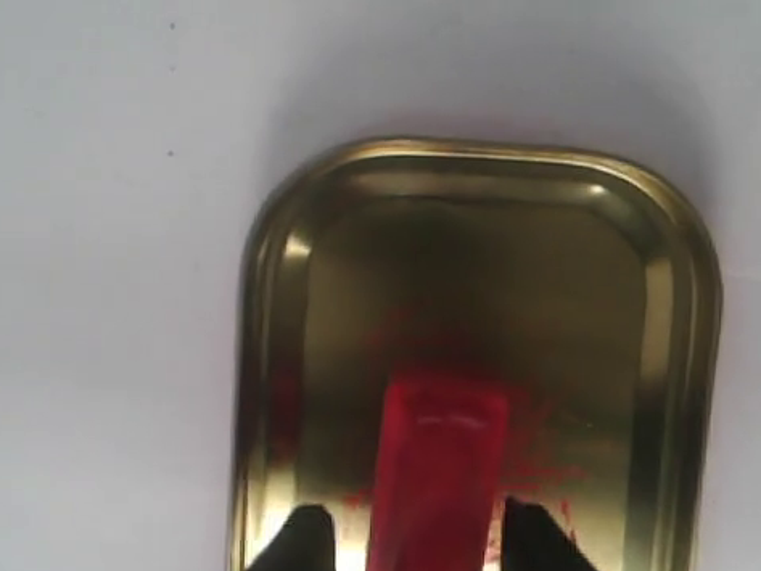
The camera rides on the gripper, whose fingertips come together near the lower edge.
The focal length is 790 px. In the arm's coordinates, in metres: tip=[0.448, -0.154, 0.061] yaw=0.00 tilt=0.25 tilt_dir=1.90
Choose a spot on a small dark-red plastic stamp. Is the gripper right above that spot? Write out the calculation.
Small dark-red plastic stamp: pixel (436, 483)
Where the gripper would land: (418, 561)
Offset right in the image ≈ 0.002 m
Offset up in the image ≈ 0.009 m
Image right, in the arm's axes = (cos(yaw), sin(yaw)) = (cos(0.00), sin(0.00)) = (1.000, 0.000)
Image up, in the arm's axes = (-sin(yaw), cos(yaw)) = (0.000, 1.000)
Move = offset right × image right + offset up × image up = 0.002 × (1.000, 0.000) + 0.009 × (0.000, 1.000) = (0.002, 0.009) m
Goal = tip + move = (0.448, -0.154) + (0.002, 0.009) = (0.450, -0.145) m
Distance to move = √(0.002² + 0.009²) = 0.009 m
Lined up (within 0.02 m)? 0.009 < 0.02, so yes
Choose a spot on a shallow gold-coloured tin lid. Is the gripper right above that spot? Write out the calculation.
Shallow gold-coloured tin lid: pixel (691, 320)
Where the gripper would land: (418, 561)
Offset right in the image ≈ 0.049 m
Offset up in the image ≈ 0.033 m
Image right, in the arm's axes = (cos(yaw), sin(yaw)) = (cos(0.00), sin(0.00)) = (1.000, 0.000)
Image up, in the arm's axes = (-sin(yaw), cos(yaw)) = (0.000, 1.000)
Move = offset right × image right + offset up × image up = 0.049 × (1.000, 0.000) + 0.033 × (0.000, 1.000) = (0.049, 0.033) m
Goal = tip + move = (0.448, -0.154) + (0.049, 0.033) = (0.497, -0.121) m
Distance to move = √(0.049² + 0.033²) = 0.059 m
Lined up (within 0.02 m)? 0.059 ≥ 0.02, so no
